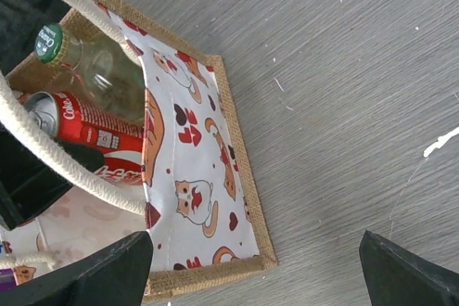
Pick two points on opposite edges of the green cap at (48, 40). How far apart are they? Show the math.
True size ≈ 2.5 cm
Opposite edges: (44, 62), (53, 23)
Apparent size = √((53 - 44)² + (62 - 23)²) = 40 px
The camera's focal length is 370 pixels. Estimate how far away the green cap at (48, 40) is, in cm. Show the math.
Distance from the camera = focal length × true size / apparent size = 370 × 2.5 / 40 = 23.1 cm
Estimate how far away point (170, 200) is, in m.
0.227
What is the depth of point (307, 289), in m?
0.316
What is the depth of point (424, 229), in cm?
27.2
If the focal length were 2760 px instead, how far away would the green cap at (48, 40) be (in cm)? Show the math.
Distance from the camera = focal length × true size / apparent size = 2760 × 2.5 / 40 = 172.5 cm
